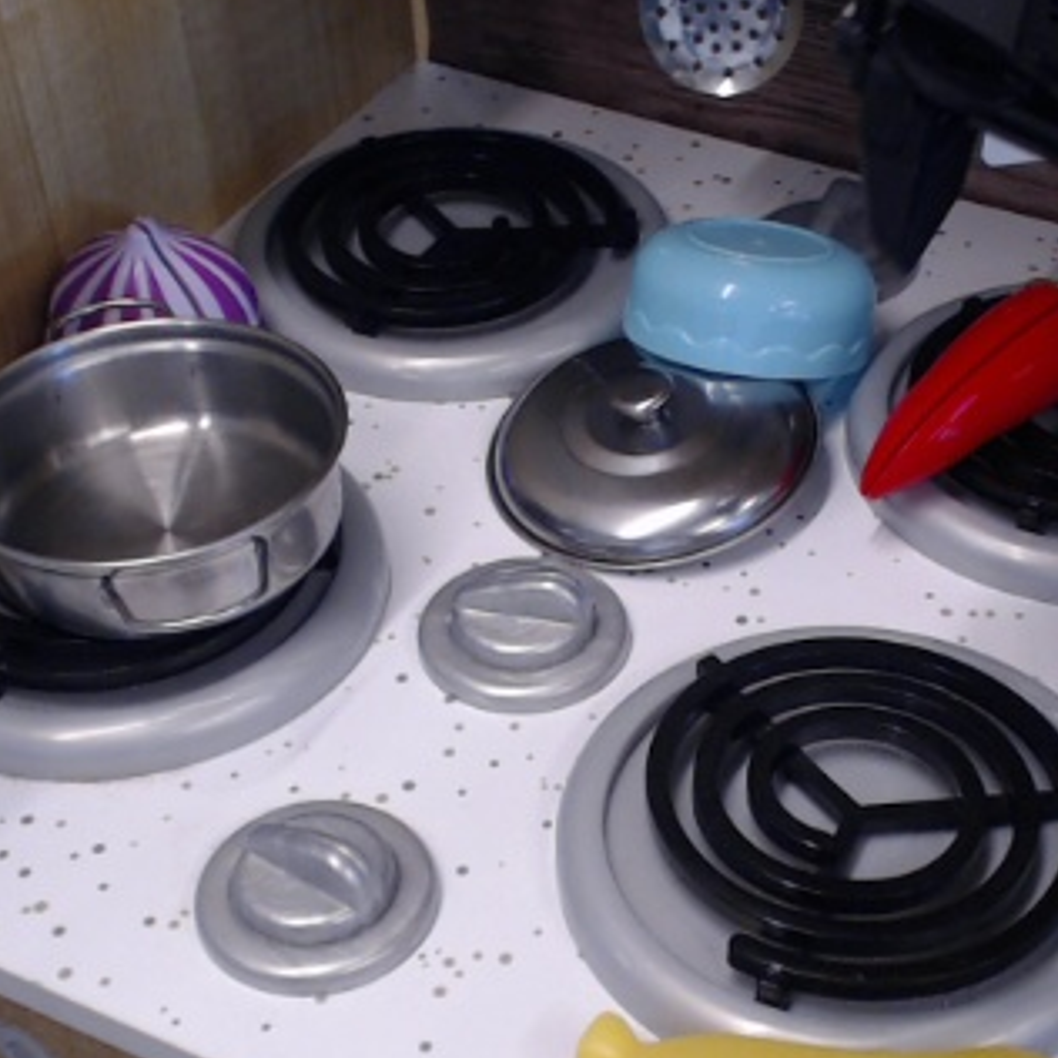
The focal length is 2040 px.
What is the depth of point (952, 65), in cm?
38.6
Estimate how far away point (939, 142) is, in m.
0.397
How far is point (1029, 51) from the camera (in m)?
0.362
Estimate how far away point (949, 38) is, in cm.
38.1
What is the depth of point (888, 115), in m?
0.388
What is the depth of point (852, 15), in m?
0.390
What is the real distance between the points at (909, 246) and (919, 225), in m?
0.004
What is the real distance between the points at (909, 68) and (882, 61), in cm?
0.5
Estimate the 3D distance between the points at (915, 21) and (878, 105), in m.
0.016
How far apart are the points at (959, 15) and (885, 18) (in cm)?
2.5
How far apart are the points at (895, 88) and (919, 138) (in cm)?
1.2
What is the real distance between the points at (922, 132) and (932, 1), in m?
0.026
